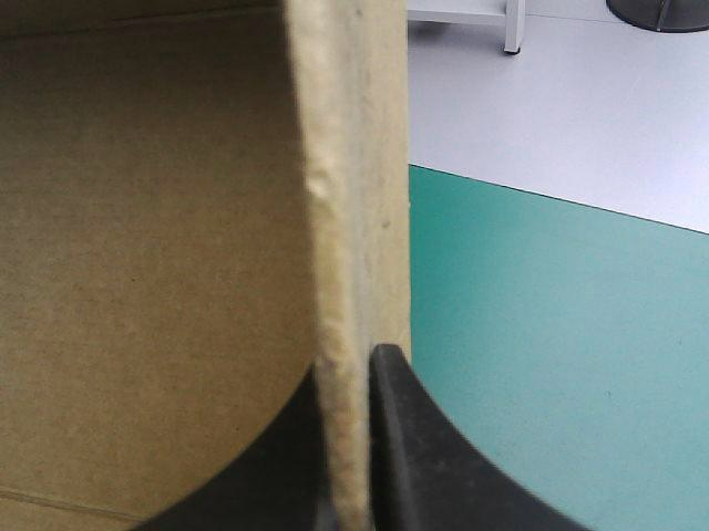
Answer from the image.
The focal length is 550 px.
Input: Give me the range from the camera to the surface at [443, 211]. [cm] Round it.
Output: 67 centimeters.
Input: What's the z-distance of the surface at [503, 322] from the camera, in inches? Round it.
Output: 22 inches.
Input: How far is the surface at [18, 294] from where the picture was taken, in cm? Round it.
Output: 22 centimeters.
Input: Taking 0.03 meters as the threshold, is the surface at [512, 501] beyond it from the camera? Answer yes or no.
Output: Yes.
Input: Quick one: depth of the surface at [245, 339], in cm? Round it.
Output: 20 centimeters.
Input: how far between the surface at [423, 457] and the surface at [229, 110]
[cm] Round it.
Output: 15 centimeters.
